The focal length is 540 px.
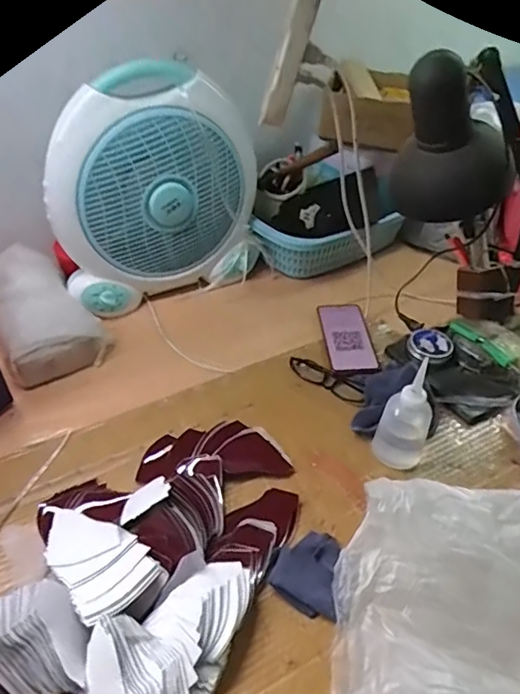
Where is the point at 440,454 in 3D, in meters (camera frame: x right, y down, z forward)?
(0.243, 0.145, 0.722)

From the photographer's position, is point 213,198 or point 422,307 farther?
point 422,307

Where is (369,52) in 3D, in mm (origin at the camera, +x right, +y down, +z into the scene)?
(255, -689, 1255)

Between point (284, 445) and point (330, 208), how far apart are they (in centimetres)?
49.9

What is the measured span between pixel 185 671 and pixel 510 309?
67.2 centimetres

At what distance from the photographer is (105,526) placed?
0.60 meters

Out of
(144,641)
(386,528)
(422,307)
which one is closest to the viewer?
(144,641)

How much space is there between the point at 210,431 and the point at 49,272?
410 mm

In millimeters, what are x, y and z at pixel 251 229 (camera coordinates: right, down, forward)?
(-16, -214, 982)

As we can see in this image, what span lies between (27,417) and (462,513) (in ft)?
1.99

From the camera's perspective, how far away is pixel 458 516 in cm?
57.4

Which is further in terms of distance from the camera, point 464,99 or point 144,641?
point 464,99

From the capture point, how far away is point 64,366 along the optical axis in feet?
2.72

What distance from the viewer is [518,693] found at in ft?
1.65

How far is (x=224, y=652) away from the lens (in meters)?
0.53

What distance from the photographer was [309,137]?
3.434 ft

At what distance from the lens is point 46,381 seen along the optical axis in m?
0.82

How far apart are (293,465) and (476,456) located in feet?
0.82

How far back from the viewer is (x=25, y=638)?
0.51 meters

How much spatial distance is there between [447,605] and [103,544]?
1.212 feet

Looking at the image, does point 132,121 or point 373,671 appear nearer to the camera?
point 373,671

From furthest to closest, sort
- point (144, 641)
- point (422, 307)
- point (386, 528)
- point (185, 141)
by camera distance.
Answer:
point (422, 307) > point (185, 141) > point (386, 528) > point (144, 641)

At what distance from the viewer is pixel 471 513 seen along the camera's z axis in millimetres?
578
